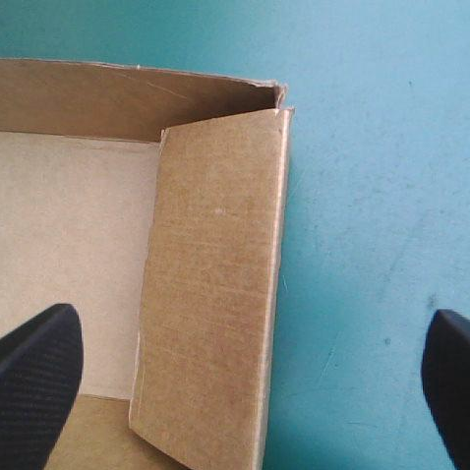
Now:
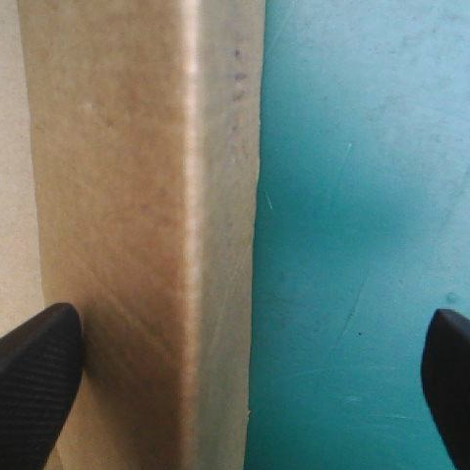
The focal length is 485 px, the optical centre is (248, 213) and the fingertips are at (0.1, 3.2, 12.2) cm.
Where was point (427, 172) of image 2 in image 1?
[369, 268]
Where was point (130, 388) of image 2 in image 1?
[232, 324]
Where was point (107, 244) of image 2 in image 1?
[222, 264]
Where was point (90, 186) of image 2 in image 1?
[213, 242]
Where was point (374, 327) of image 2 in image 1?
[344, 361]
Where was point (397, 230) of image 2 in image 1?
[355, 301]
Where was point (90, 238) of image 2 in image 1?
[207, 266]
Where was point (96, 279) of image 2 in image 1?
[209, 284]
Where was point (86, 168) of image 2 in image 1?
[210, 236]
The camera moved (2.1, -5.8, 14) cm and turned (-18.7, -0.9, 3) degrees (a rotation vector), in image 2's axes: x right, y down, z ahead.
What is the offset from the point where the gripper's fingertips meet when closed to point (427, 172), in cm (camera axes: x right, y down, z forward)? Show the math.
In image 1: (369, 268)
Lens distortion: small
Corrected for the turn = (369, 268) rotated by (18.7, 0.9, -3) degrees = (378, 101)
Disparity in y = 101 - 172 = -71 px
Pixels from centre = 101 - 213 = -112 px
Depth = (focal length * move down - pixels from centre * move ahead) / disparity = (485 * (-5.8) - (-112) * 14) / (-71) = (-2813 - (-1568)) / (-71) = -1245 / (-71) = 17.5 cm
Right of the camera = (x - centre x) * depth / focal length = (427 - 248) * 17.5 / 485 = 6.5 cm
Down from the camera = (y - centre y) * depth / focal length = (172 - 213) * 17.5 / 485 = -1.5 cm
From the fingertips = (right, down, depth) - fingertips = (6.5, -1.5, 17.5) - (0.1, 3.2, 12.2) = (6.4, -4.7, 5.3) cm
If I closed now, would that point be between the fingertips? no
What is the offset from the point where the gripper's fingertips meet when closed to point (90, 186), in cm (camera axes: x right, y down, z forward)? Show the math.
In image 1: (213, 242)
Lens distortion: small
Corrected for the turn = (213, 242) rotated by (18.7, 0.9, -3) degrees = (217, 82)
Disparity in x = 217 - 90 = 127 px
Pixels from centre = 217 - 248 = -31 px
Depth = (focal length * move right - pixels from centre * move ahead) / disparity = (485 * 2.1 - (-31) * 14) / 127 = (1018.5 - (-434)) / 127 = 1452.5 / 127 = 11.4 cm
Right of the camera = (x - centre x) * depth / focal length = (90 - 248) * 11.4 / 485 = -3.7 cm
Down from the camera = (y - centre y) * depth / focal length = (186 - 213) * 11.4 / 485 = -0.6 cm
From the fingertips = (right, down, depth) - fingertips = (-3.7, -0.6, 11.4) - (0.1, 3.2, 12.2) = (-3.8, -3.8, -0.8) cm
If I closed now, would that point be between the fingertips? no
